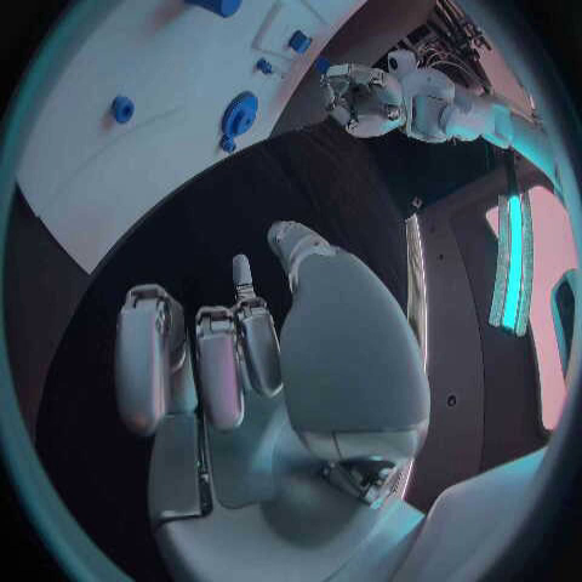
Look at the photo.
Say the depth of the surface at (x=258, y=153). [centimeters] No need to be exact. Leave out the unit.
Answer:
29
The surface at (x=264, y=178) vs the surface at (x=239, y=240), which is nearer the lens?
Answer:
surface at (x=239, y=240)
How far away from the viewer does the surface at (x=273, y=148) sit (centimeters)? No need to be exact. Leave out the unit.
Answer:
32
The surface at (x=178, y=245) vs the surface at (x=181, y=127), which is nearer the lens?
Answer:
surface at (x=181, y=127)
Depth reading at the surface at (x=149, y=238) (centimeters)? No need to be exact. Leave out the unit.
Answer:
16
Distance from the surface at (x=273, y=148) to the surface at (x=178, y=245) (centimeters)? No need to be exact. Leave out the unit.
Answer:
28
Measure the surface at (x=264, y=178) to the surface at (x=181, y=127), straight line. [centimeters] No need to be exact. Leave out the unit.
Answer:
20
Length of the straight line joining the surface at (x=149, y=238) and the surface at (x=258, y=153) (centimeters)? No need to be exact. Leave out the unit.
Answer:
25
